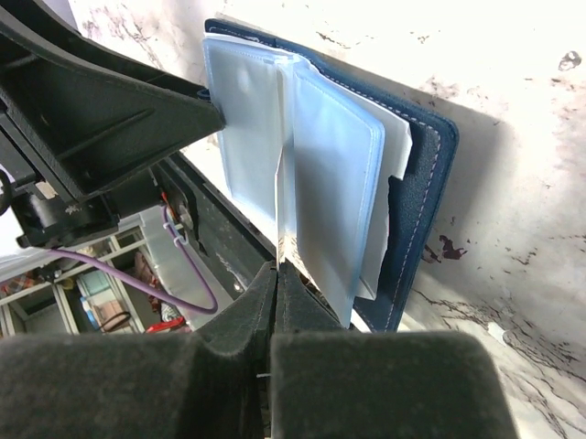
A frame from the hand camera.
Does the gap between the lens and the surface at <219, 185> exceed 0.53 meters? no
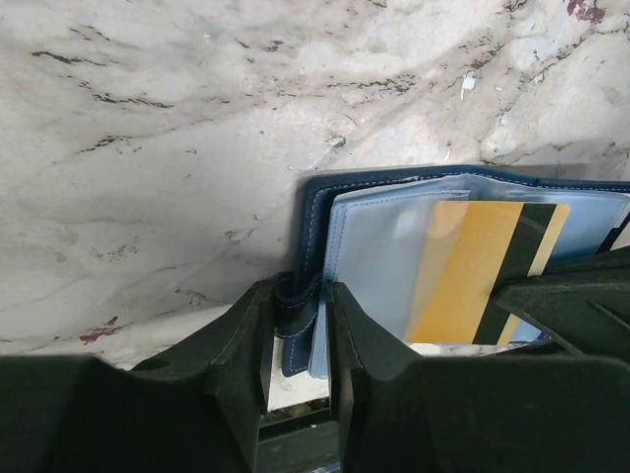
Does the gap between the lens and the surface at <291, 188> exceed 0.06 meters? yes
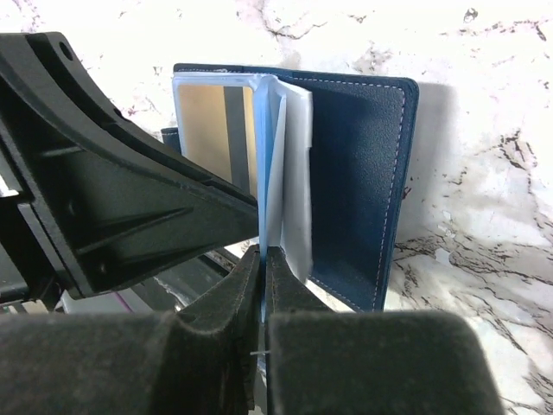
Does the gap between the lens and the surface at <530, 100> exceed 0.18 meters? no
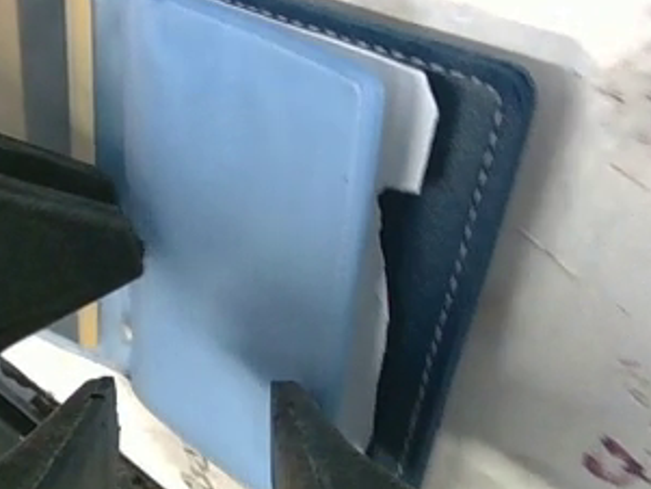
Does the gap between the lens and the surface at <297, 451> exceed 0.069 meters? yes
